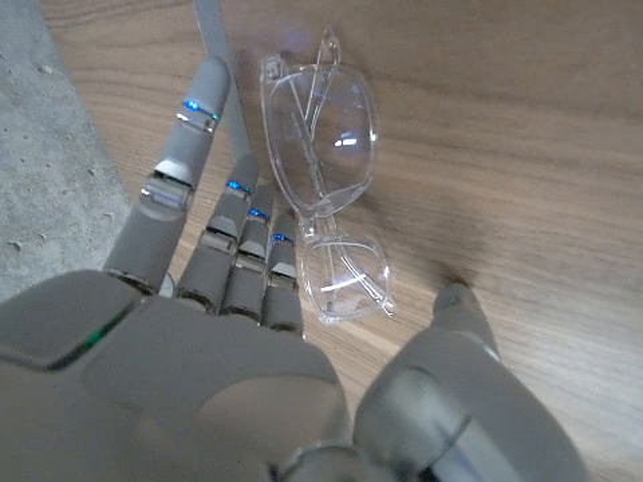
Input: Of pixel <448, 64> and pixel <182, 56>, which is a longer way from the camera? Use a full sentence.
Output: Seen from the camera, of pixel <448, 64> and pixel <182, 56> the further one is pixel <182, 56>.
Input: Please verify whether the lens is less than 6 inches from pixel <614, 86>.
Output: yes
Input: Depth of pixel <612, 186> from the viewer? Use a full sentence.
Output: Pixel <612, 186> appears at a camera distance of 4.2 inches.
